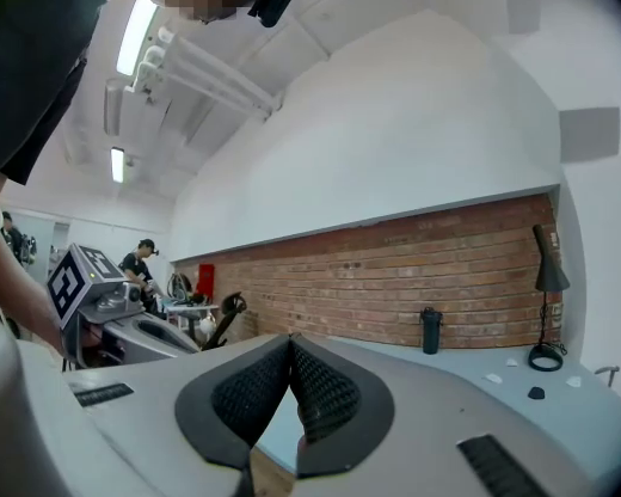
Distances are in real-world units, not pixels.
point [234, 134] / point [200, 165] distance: 1053 millimetres.
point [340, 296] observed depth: 1077 millimetres.
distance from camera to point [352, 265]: 1055 millimetres.
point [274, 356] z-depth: 94 millimetres.
